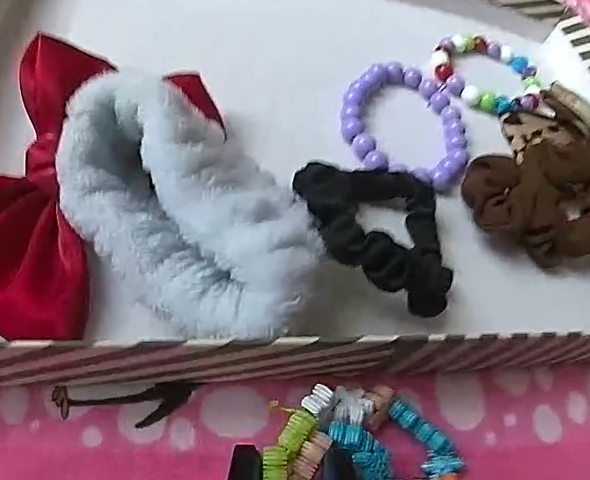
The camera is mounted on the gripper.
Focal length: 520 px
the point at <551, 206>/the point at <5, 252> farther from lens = the point at <551, 206>
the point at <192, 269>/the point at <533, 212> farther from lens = the point at <533, 212>
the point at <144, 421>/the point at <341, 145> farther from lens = the point at <341, 145>
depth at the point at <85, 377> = 124 mm
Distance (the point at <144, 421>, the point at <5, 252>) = 65 mm
